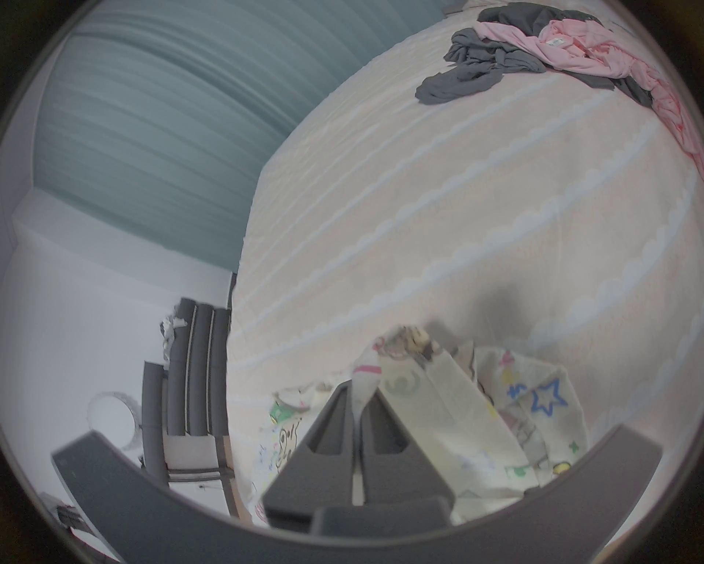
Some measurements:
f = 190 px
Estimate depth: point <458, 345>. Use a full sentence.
Measured from the camera, point <458, 345> is 12.4 cm away.

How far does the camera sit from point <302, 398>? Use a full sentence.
The distance from the camera to point <302, 398> is 17.4 cm.

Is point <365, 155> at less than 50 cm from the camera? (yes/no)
yes

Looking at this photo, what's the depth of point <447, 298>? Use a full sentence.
The distance between the lens and point <447, 298> is 14.0 cm.

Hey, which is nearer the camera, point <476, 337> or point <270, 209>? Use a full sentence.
Of the two, point <476, 337> and point <270, 209>, the one nearest the camera is point <476, 337>.

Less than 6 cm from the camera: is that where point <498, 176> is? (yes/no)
no

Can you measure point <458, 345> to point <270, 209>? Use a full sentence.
Going straight from point <458, 345> to point <270, 209> covers 58.2 cm.

